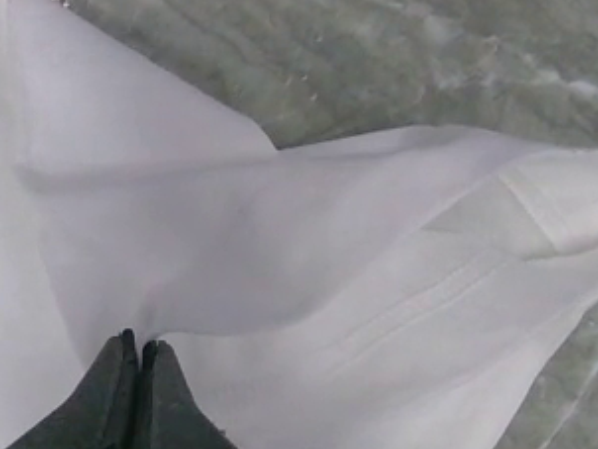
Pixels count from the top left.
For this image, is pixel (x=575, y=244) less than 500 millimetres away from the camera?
Yep.
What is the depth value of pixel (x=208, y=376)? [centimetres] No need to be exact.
The depth is 21 centimetres.
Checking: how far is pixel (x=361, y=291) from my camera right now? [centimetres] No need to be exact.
Approximately 22 centimetres.
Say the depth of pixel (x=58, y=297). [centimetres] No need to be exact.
Approximately 20 centimetres.
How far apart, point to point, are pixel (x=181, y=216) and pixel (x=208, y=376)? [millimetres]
I get 46 millimetres.
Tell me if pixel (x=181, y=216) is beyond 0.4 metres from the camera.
Nope.
